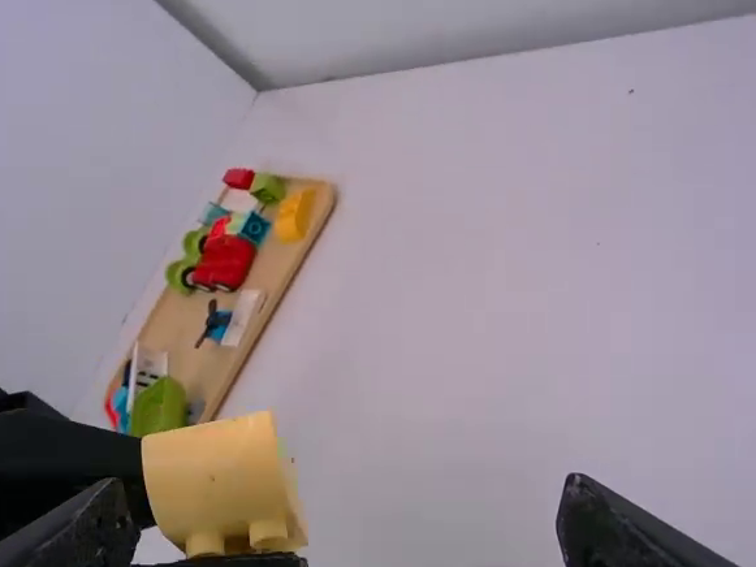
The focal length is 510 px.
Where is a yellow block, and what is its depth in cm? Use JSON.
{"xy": [292, 224], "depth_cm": 54.3}
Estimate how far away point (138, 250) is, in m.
0.775
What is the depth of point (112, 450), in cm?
14.0
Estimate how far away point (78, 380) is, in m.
0.759
